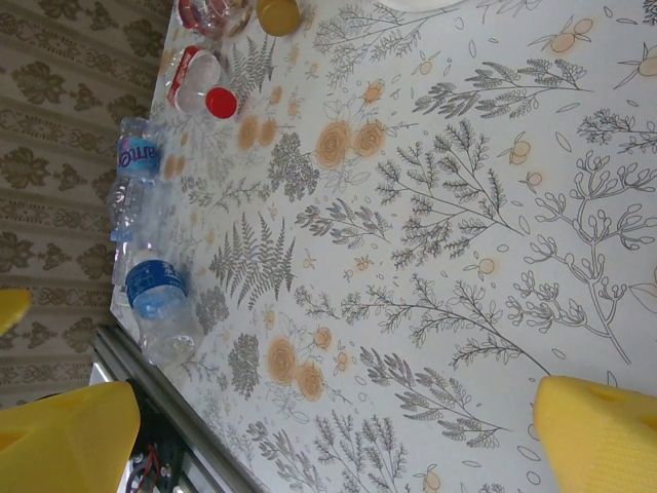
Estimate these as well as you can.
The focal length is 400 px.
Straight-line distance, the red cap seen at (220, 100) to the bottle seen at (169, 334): 27.4 centimetres.
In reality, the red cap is 3.3 centimetres wide.
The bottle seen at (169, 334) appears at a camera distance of 46.8 centimetres.
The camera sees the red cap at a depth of 43.9 centimetres.
